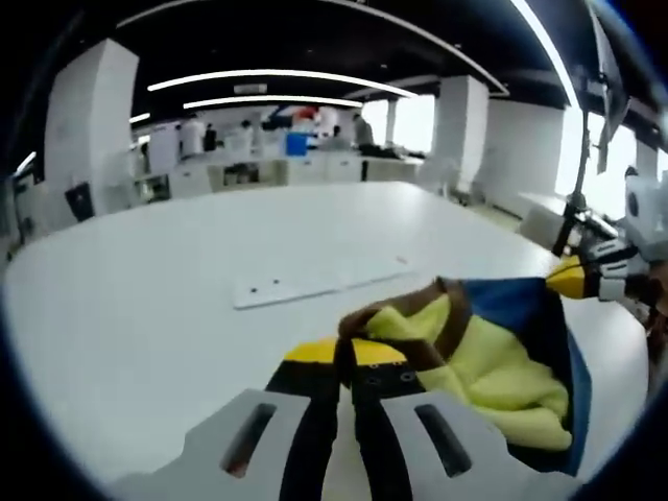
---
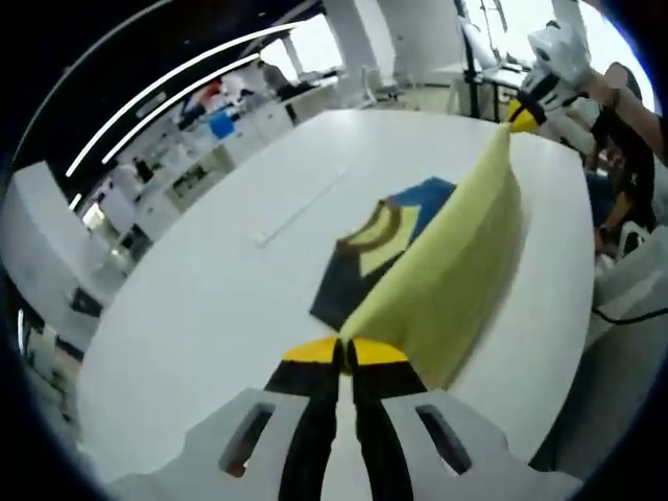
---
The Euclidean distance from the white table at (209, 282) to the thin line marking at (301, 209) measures twenty-seven centimetres.
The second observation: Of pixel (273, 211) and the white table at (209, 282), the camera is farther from pixel (273, 211).
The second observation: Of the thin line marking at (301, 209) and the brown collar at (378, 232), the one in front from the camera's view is the brown collar.
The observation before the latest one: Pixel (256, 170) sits four hundred twenty-one centimetres from the camera.
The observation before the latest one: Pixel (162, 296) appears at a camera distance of twenty-three centimetres.
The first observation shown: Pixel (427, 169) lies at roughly two hundred twenty-five centimetres from the camera.
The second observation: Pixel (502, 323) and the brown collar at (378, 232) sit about twenty-four centimetres from each other.
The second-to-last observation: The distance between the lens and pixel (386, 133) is five hundred fifty-one centimetres.
